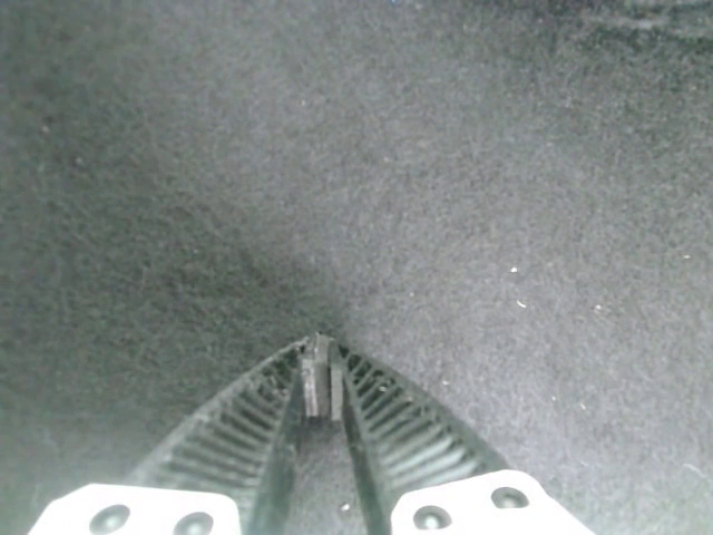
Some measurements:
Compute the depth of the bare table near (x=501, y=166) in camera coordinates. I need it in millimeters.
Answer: 138mm
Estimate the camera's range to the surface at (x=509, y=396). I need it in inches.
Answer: 5.3in
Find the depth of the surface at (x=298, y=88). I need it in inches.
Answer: 5.1in
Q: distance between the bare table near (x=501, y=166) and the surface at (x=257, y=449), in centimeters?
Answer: 9.5cm
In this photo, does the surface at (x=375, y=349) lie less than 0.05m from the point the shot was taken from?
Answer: Nope
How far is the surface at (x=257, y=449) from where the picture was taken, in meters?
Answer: 0.097m
